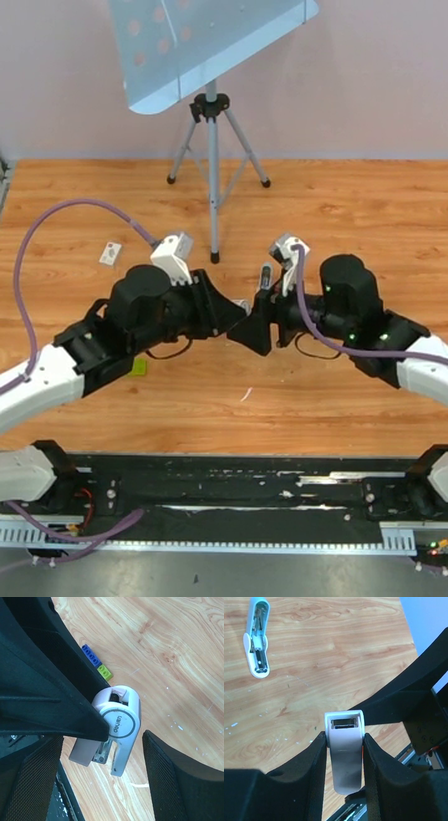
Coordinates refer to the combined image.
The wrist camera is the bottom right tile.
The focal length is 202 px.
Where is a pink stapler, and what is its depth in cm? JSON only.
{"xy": [346, 755], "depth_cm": 13.7}
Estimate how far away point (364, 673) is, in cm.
47.5
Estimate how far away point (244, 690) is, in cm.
29.6
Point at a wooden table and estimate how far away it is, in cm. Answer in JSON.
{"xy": [332, 653], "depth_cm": 41.8}
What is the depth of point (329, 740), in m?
0.132
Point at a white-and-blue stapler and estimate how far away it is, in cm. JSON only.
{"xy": [256, 639], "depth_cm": 29.7}
